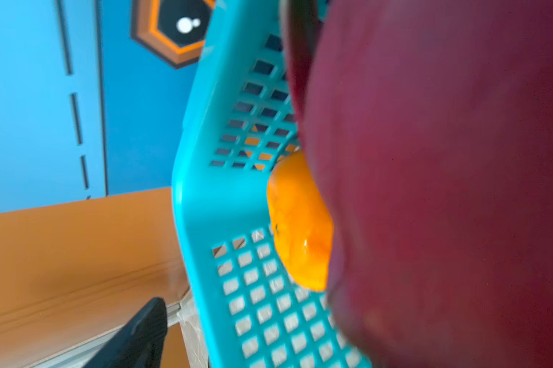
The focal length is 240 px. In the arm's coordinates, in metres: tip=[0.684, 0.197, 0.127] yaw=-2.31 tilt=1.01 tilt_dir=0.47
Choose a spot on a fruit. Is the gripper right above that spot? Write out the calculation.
Fruit: pixel (300, 217)
Going straight down, the gripper lands at: (323, 278)
Error right in the image ~ -0.012 m
Error up in the image ~ 0.025 m
Image right, in the arm's axes = (cos(yaw), sin(yaw)) = (cos(-2.31), sin(-2.31)) = (-0.674, -0.739)
Image up, in the arm's axes = (-sin(yaw), cos(yaw)) = (0.739, -0.674)
Move = error right * image right + error up * image up = -0.012 * (-0.674, -0.739) + 0.025 * (0.739, -0.674) = (0.027, -0.008) m
Goal = tip + move = (0.684, 0.197) + (0.027, -0.008) = (0.711, 0.189) m
Distance to move = sqrt(0.027**2 + (-0.008)**2) = 0.028 m
Lined up (within 0.02 m)? 0.028 >= 0.02, so no
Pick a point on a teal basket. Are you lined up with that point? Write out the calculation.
Teal basket: pixel (278, 348)
Going straight down, the gripper lands at: (323, 278)
Error right in the image ~ -0.025 m
Error up in the image ~ -0.050 m
Image right, in the arm's axes = (cos(yaw), sin(yaw)) = (cos(-2.31), sin(-2.31)) = (-0.674, -0.739)
Image up, in the arm's axes = (-sin(yaw), cos(yaw)) = (0.739, -0.674)
Move = error right * image right + error up * image up = -0.025 * (-0.674, -0.739) + (-0.050) * (0.739, -0.674) = (-0.020, 0.052) m
Goal = tip + move = (0.684, 0.197) + (-0.020, 0.052) = (0.664, 0.249) m
Distance to move = sqrt((-0.020)**2 + 0.052**2) = 0.056 m
Lined up (within 0.02 m)? 0.056 >= 0.02, so no
